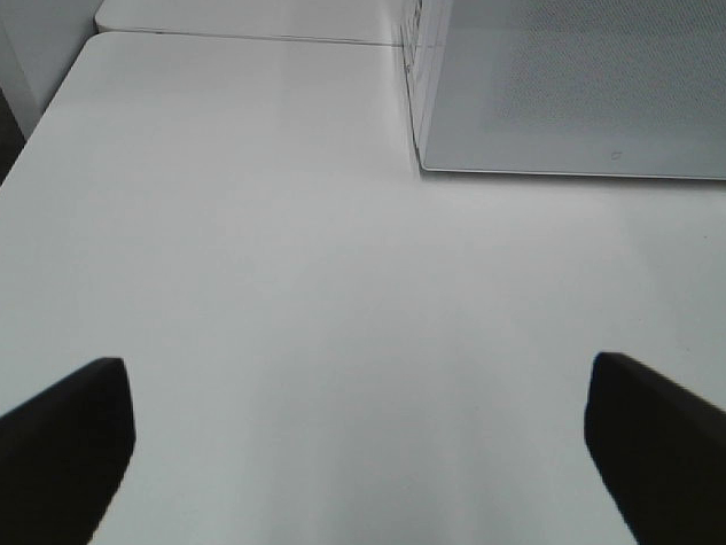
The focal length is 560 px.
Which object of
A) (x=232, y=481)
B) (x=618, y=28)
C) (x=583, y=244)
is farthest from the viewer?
(x=583, y=244)

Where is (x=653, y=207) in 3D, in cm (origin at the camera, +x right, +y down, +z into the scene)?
(27.4, -6.2, 53.8)

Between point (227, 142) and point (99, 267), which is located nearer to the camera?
point (99, 267)

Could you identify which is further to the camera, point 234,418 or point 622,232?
point 622,232

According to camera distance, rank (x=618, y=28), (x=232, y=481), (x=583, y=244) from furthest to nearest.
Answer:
1. (x=583, y=244)
2. (x=618, y=28)
3. (x=232, y=481)

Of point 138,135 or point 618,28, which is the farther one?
point 138,135

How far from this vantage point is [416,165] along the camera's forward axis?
56.2 cm

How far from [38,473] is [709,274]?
527mm

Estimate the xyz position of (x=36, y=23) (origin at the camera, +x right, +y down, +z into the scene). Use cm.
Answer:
(-34.0, -25.9, 58.2)

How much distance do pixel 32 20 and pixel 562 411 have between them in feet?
2.03

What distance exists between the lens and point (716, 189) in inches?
21.96

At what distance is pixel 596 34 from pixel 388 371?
1.002ft

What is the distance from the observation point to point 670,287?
1.564 ft

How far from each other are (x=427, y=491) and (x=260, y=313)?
17.6cm

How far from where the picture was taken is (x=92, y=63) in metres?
0.65

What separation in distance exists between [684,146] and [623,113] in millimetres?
79

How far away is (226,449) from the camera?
36.9 centimetres

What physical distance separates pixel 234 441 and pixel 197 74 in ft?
1.47

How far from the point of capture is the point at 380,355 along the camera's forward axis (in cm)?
42.0

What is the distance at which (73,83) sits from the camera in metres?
0.62

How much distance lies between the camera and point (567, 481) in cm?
36.9

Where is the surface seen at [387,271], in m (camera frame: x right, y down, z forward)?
(0.020, -0.001, 0.473)

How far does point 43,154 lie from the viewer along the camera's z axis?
1.787ft
